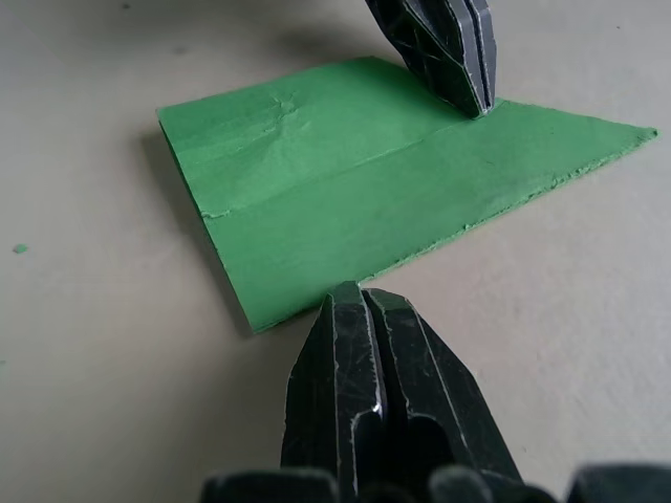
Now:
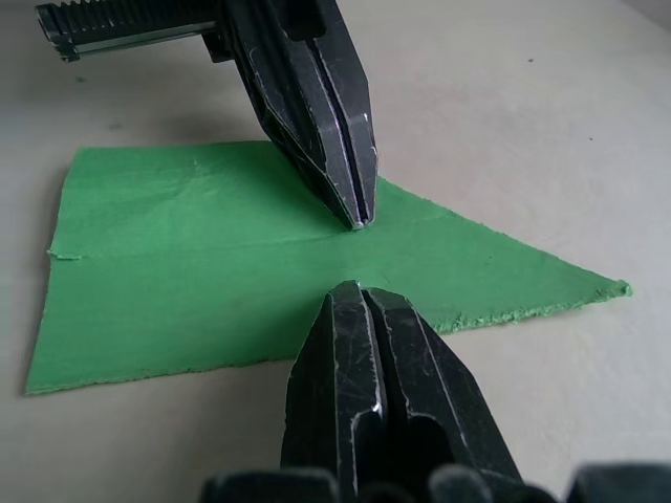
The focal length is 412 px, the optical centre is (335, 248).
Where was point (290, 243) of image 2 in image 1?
[391, 157]
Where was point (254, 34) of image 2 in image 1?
out of view
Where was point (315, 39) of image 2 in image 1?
out of view
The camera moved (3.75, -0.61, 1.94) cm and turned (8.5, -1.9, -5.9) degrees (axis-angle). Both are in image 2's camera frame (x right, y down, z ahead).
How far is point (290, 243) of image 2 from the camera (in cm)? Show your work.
Same point in image 1: (391, 157)
Lens distortion: small
Corrected for the turn = (391, 157) rotated by (-8.5, 1.9, 5.9) degrees = (410, 226)
Parallax in x = 410 - 290 = 120 px
Pixels from centre = 410 - 335 = 75 px
Depth = (focal length × move right - pixels from centre × move ahead) / parallax = (412 × 3.75 - 75 × 1.94) / 120 = (1545 - 145.5) / 120 = 1399.5 / 120 = 11.7 cm
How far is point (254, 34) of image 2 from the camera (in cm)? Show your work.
Same point in image 1: out of view, so can't triangulate
Estimated depth ≈ 10.8 cm
